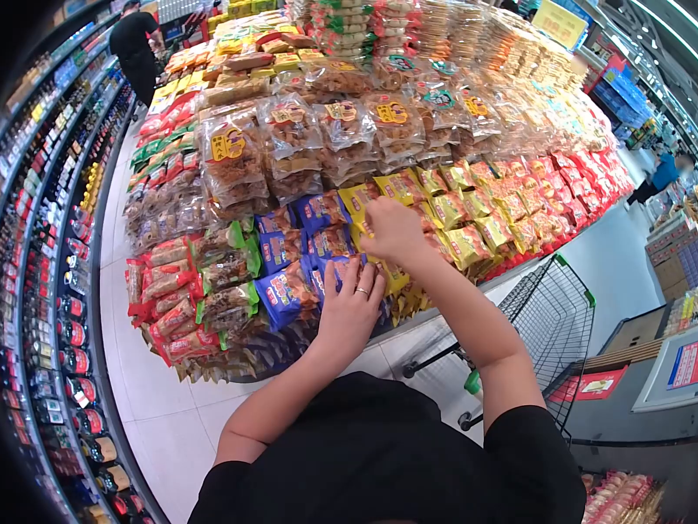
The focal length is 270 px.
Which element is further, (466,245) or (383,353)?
(383,353)

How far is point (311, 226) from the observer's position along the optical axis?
1.538ft

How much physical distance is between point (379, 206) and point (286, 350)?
354 millimetres

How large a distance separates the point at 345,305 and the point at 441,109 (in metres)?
0.415

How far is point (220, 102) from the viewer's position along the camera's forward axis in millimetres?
446

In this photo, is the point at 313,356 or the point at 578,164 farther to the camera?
the point at 578,164

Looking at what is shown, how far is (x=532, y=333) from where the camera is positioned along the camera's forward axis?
1116 millimetres

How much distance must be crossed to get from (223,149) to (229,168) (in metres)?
0.034

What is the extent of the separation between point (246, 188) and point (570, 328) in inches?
57.16

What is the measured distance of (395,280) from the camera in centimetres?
44.3

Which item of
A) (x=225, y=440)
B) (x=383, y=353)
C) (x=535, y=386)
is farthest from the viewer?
(x=383, y=353)

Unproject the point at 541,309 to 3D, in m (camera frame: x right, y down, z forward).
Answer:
(1.011, 0.257, 1.130)

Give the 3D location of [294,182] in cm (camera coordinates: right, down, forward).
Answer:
(-10.5, -14.9, 48.4)

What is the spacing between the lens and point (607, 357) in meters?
1.010

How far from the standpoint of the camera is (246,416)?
34.6cm

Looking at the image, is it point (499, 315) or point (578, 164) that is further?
point (578, 164)

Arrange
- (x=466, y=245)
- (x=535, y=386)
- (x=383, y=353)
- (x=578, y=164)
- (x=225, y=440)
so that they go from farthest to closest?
1. (x=383, y=353)
2. (x=578, y=164)
3. (x=466, y=245)
4. (x=225, y=440)
5. (x=535, y=386)

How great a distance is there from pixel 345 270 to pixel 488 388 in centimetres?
29.0

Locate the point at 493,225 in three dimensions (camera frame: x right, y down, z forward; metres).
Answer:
(0.299, -0.077, 0.496)

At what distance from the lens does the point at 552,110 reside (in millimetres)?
565

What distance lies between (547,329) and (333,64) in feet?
4.875

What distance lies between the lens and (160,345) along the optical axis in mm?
376

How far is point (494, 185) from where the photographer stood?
556mm
